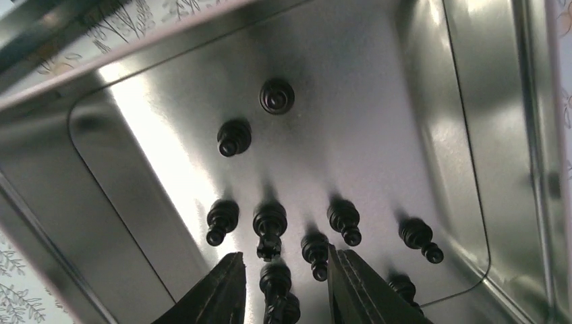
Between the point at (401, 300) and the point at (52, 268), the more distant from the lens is the point at (52, 268).
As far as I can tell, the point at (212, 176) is 14 centimeters from the camera.
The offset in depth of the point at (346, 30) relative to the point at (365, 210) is -3 centimeters.
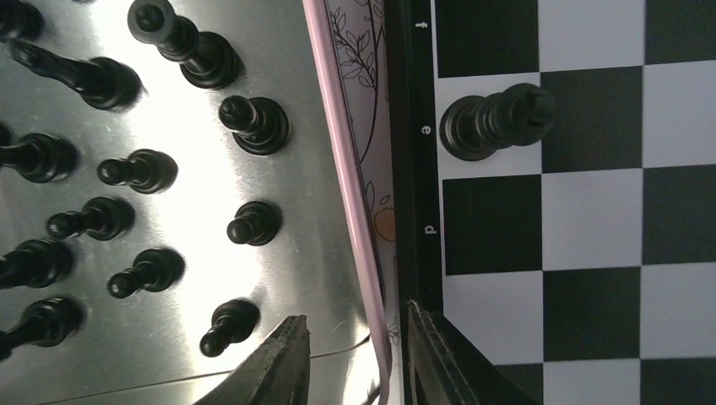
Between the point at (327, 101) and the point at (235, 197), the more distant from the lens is the point at (235, 197).
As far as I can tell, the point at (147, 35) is 9 centimeters from the camera.
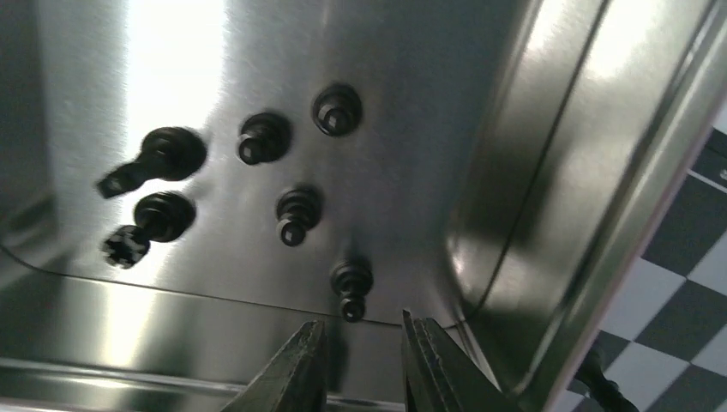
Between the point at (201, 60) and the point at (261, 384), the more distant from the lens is the point at (201, 60).
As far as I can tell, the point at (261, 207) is 13 centimeters from the camera.
